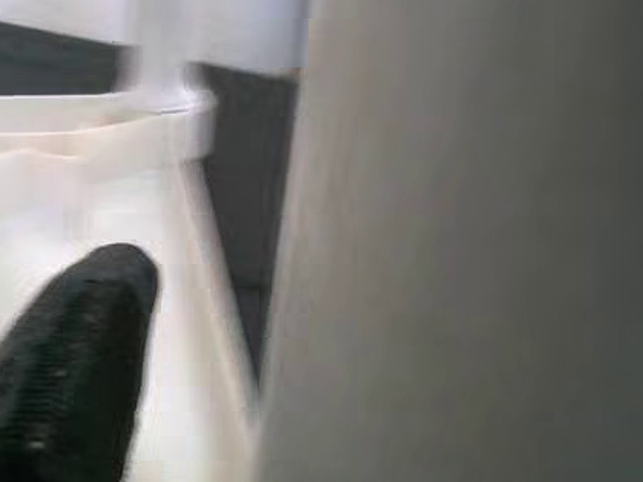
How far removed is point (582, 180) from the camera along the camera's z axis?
0.094 m

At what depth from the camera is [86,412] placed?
69 millimetres

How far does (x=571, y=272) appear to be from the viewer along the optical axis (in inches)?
4.00

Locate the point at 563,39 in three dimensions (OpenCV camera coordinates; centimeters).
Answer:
(3.3, -2.7, 8.5)

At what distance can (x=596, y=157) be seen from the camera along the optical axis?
0.302ft

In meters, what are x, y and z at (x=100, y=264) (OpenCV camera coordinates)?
(-0.033, 0.004, 0.092)

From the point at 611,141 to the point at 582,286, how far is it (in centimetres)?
2.4

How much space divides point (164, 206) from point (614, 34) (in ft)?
0.937

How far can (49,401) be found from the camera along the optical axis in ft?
0.215

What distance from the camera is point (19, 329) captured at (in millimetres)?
75

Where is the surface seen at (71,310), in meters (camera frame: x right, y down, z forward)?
(-0.032, 0.009, 0.078)

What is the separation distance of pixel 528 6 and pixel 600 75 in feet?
0.141

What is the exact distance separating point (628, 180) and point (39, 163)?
0.297m

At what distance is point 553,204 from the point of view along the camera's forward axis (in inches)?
3.85

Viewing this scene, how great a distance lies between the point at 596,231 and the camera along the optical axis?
0.318 feet

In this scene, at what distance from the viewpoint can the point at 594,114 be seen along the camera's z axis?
89 mm
